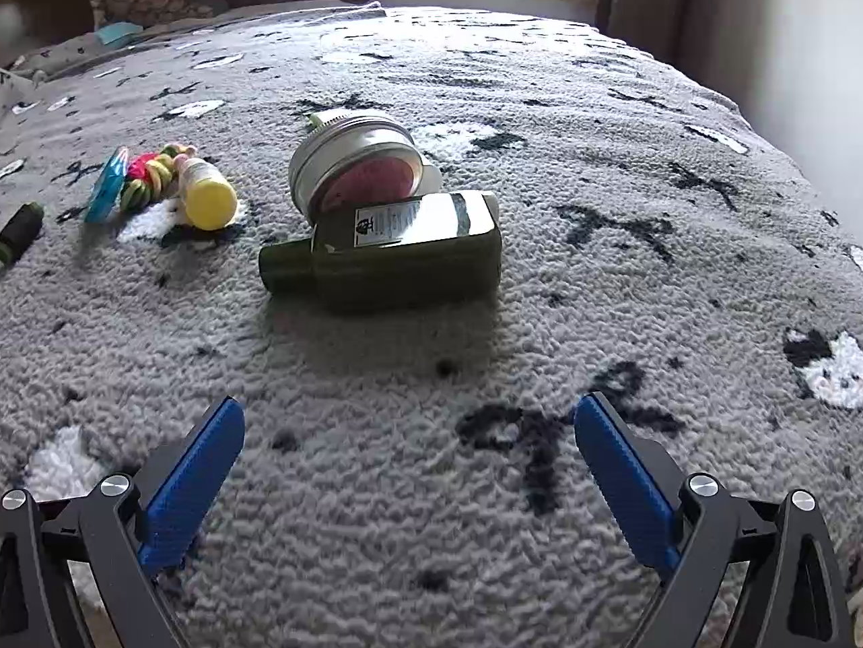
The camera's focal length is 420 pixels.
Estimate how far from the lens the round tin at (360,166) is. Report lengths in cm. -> roughly 18.2cm
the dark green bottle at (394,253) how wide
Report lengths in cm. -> roughly 4.7cm
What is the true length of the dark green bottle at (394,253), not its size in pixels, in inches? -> roughly 4.2in
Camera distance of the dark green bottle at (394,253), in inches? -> roughly 6.5in
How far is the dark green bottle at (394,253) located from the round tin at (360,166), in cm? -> roughly 4.7cm
